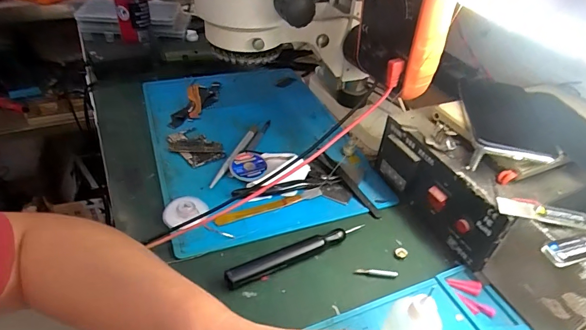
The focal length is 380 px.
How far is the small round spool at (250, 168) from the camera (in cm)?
45.1
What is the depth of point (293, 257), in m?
0.356
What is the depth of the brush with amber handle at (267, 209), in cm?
41.7
